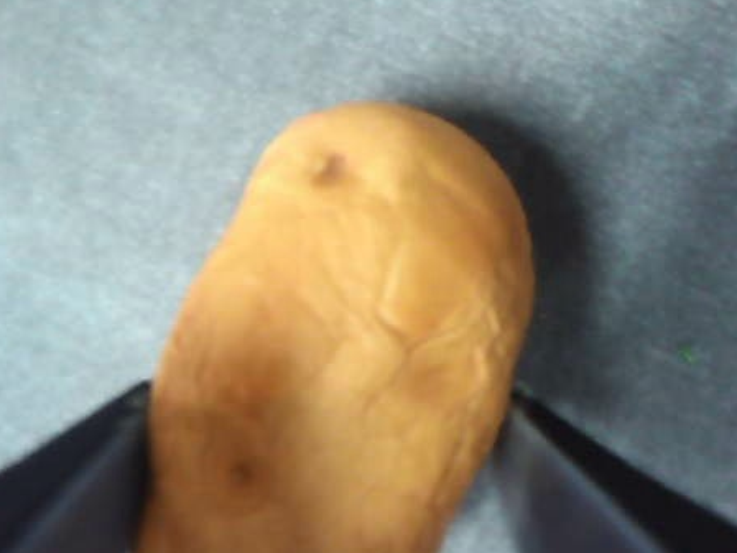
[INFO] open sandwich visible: No.
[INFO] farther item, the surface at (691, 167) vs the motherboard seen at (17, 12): No motherboard in view.
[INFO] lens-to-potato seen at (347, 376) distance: 10 cm.
